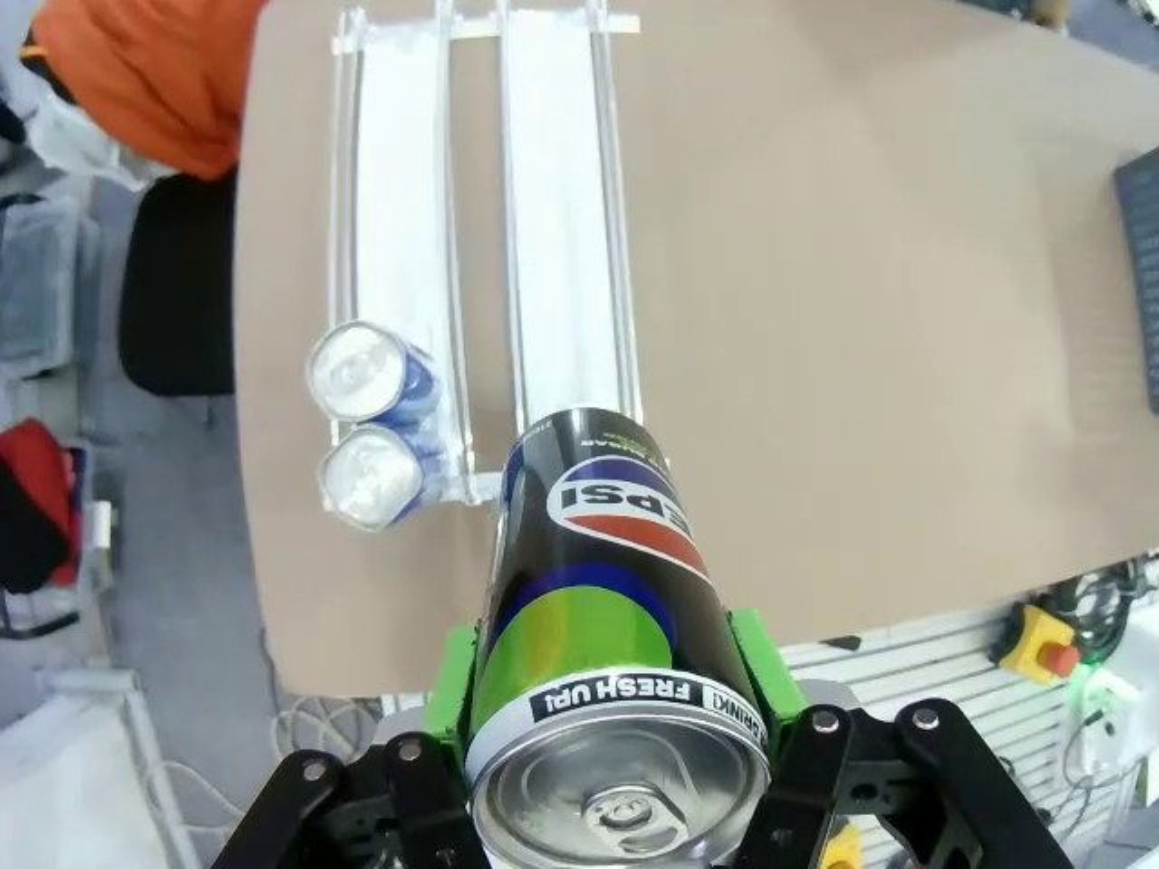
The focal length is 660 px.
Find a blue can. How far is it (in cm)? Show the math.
Position in the image: (381, 475)
Endpoints: (382, 426), (382, 529)
Size in pixels = 529 - 426 = 103 px
Real size ≈ 5.2 cm
Distance from the camera = focal length * real size / size in pixels = 660 * 5.2 / 103 = 33.3 cm
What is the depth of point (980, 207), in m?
0.48
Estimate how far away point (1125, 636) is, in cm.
62.6
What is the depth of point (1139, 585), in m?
0.63
